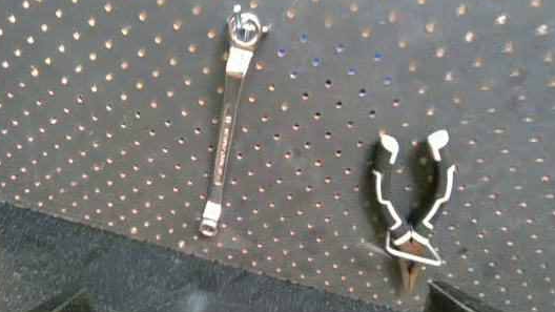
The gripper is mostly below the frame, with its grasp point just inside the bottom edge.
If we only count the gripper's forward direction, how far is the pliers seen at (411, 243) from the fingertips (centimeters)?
approximately 16.9 cm
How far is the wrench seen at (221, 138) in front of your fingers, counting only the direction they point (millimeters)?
approximately 188 mm
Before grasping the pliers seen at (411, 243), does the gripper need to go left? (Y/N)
N
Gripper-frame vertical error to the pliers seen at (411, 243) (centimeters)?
down: 10.0 cm
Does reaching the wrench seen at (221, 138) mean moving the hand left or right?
left
